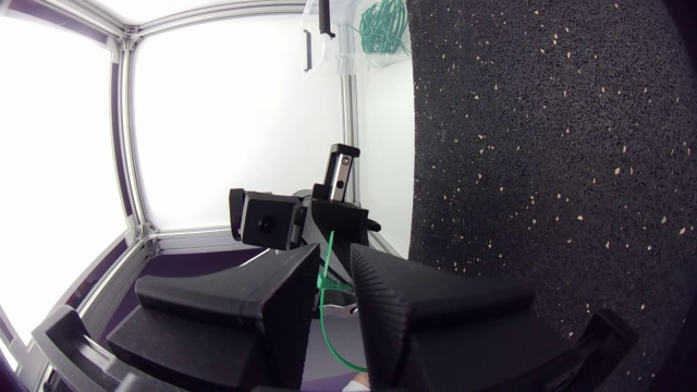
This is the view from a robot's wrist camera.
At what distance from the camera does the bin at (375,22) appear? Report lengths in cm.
The bin at (375,22) sits 37.7 centimetres from the camera.
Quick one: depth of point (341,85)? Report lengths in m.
Relative to the camera, point (341,85) sits at a depth of 0.738 metres.
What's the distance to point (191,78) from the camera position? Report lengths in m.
From the lens, point (191,78) is about 0.622 metres away.
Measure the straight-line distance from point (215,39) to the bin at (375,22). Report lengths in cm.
The 3D distance between point (215,39) and the bin at (375,22) comes to 53.2 centimetres.
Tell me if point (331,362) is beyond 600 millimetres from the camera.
yes
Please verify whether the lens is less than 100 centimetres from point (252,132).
yes
